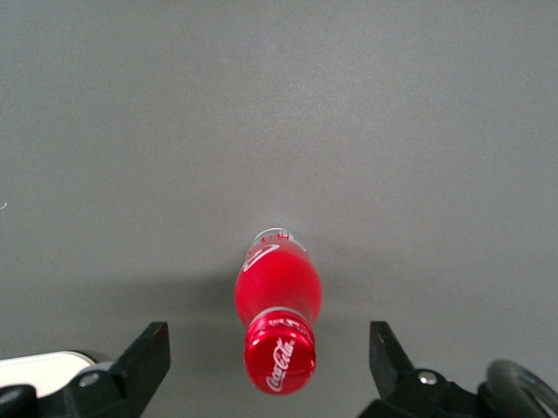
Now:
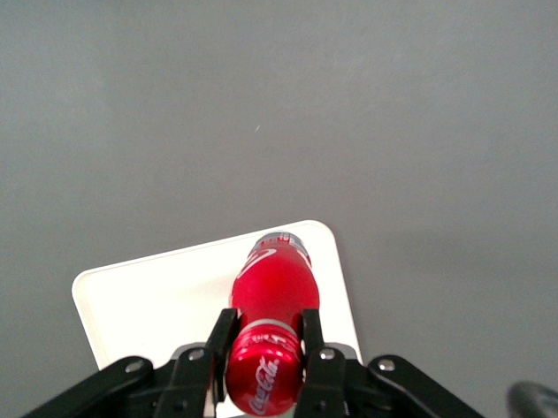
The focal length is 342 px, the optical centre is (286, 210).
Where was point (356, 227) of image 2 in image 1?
hidden
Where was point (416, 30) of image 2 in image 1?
[246, 95]
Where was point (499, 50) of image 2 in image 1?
[361, 138]
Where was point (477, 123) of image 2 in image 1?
[328, 234]
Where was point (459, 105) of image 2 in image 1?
[302, 207]
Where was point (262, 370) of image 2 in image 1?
moved
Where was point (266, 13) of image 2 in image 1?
[26, 41]
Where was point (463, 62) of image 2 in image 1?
[311, 147]
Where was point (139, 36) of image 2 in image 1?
out of view
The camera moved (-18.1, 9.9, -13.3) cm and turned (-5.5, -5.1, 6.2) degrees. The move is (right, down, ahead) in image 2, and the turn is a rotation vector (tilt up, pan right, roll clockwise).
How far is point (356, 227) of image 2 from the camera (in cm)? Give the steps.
In image 1: hidden, so can't triangulate
Estimated depth: about 45.9 cm
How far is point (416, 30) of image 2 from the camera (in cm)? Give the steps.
In image 1: (246, 95)
Lens distortion: small
Without the rotation = (246, 95) rotated by (5.5, 5.1, -6.2) degrees = (261, 62)
Shift in x = 261 - 416 = -155 px
Pixels from centre = 261 - 286 = -25 px
Depth = (focal length * move right - pixels from centre * move ahead) / shift = (342 * (-18.1) - (-25) * (-13.3)) / (-155) = (-6190.2 - 332.5) / (-155) = -6522.7 / (-155) = 42.1 cm
